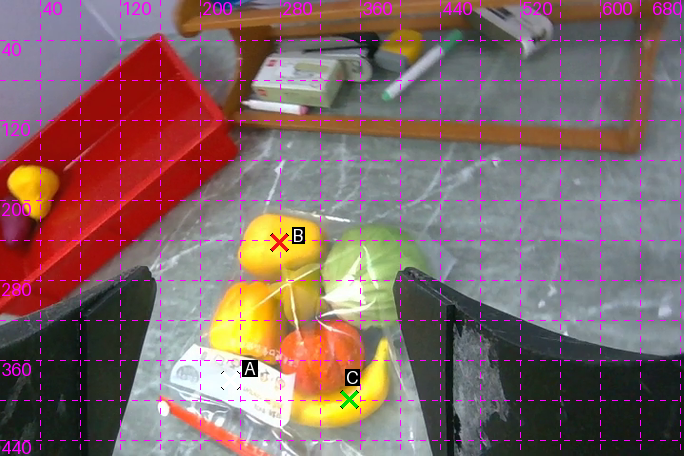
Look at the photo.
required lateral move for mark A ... Left
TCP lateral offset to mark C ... 59mm to the right
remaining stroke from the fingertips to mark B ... 178mm
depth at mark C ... 361mm
